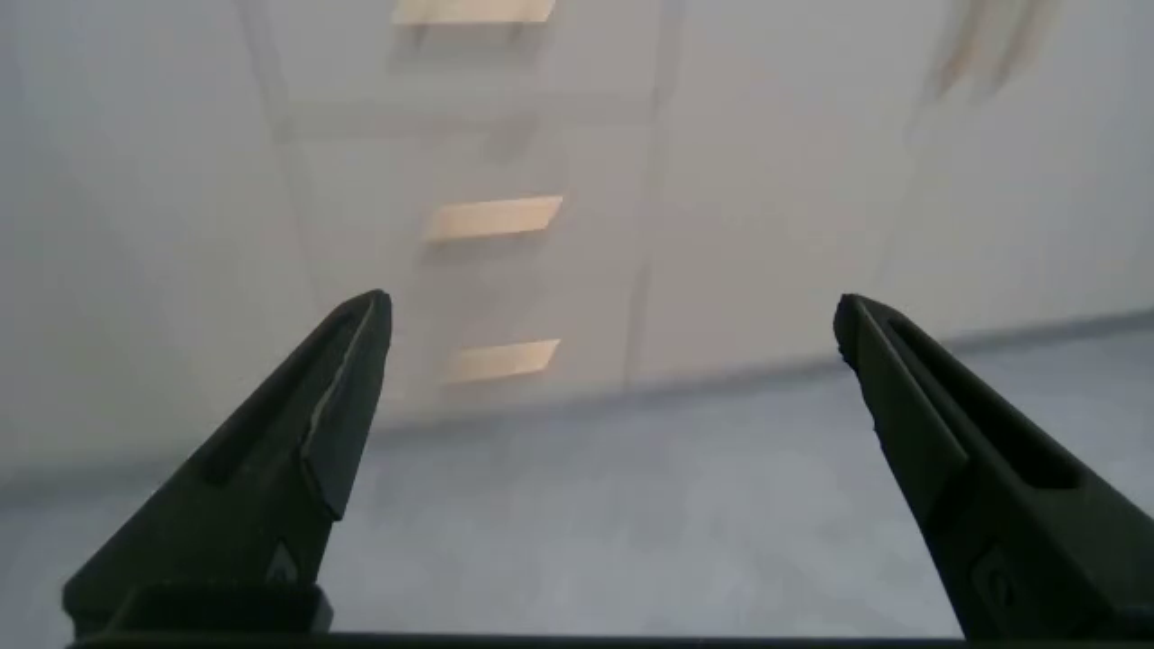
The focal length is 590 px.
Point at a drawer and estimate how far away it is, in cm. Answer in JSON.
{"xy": [354, 56], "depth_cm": 55.1}
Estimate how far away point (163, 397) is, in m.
0.725
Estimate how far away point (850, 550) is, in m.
0.836
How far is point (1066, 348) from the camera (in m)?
1.154
